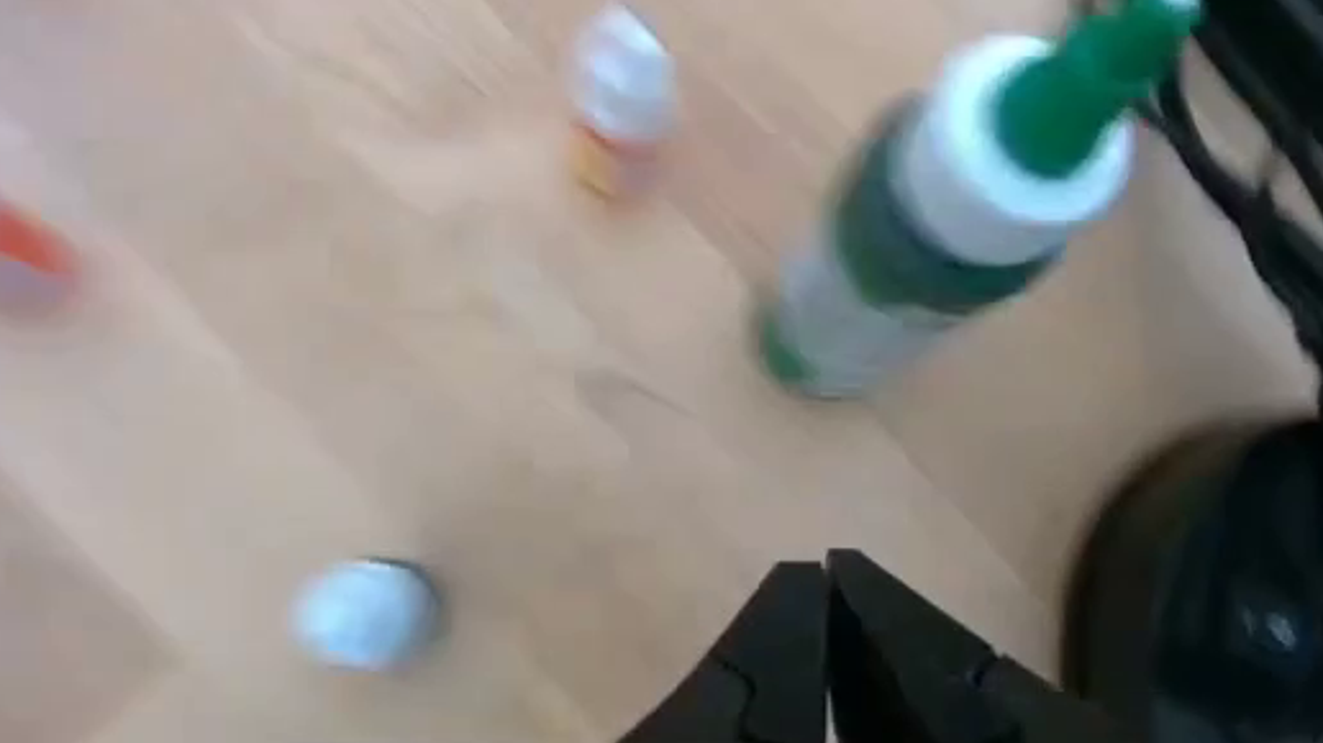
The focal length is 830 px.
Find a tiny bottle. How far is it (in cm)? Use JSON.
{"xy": [370, 611], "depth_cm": 12.9}
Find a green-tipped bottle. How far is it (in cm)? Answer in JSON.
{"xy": [929, 231], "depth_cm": 12.1}
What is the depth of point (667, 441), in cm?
18.6
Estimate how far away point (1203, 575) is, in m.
0.17
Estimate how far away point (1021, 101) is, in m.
0.11
